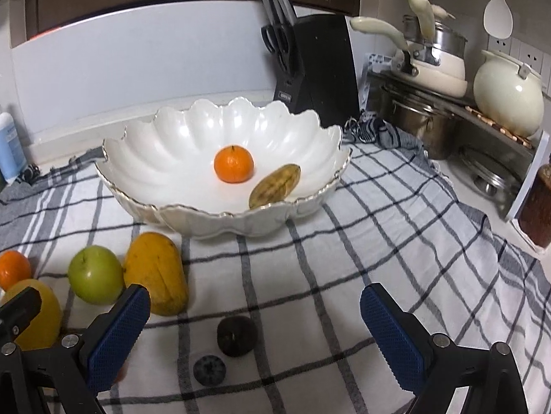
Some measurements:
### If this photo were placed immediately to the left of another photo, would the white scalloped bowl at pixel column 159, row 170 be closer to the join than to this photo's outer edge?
No

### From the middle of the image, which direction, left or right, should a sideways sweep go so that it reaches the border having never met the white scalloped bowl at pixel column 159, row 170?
Right

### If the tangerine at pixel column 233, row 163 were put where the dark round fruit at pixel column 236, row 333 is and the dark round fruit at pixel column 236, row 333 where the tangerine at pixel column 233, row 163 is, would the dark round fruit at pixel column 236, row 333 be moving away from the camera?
Yes

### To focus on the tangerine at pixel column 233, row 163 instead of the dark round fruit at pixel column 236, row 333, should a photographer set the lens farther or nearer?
Farther

